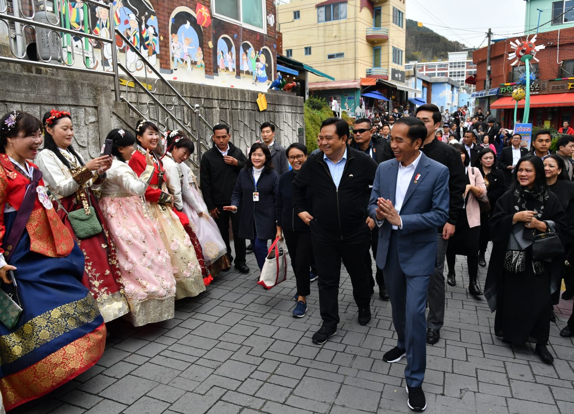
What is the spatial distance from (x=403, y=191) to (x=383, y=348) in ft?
5.05

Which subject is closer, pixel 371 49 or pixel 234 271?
pixel 234 271

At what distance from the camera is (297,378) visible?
3.39 m

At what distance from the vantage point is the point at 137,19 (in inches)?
327

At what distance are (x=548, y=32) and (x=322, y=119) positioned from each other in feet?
66.2

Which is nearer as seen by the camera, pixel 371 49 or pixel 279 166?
pixel 279 166

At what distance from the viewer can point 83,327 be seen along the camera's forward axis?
125 inches

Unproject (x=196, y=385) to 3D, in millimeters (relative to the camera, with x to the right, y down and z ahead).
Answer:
(-698, 1384, 3285)

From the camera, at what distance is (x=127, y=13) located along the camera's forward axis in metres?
8.07

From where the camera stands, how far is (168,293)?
4.18 m

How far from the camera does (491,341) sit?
3.98 metres

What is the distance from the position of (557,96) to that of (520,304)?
27716 mm

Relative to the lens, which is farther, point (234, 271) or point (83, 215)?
point (234, 271)

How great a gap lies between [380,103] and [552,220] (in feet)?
107

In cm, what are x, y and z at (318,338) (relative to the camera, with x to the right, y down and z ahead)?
(29, 123, 398)

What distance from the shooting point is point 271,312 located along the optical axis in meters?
4.71

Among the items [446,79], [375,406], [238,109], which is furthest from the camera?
[446,79]

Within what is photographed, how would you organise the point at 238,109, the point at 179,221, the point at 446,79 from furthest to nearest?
the point at 446,79 > the point at 238,109 > the point at 179,221

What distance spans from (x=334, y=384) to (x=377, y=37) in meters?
34.4

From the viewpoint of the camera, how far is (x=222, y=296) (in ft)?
16.9

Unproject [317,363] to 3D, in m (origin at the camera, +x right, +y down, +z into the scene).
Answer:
(0.26, 1.34, 3.63)

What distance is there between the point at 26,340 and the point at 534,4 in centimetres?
3808

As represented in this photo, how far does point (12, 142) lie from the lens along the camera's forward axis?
10.3 feet
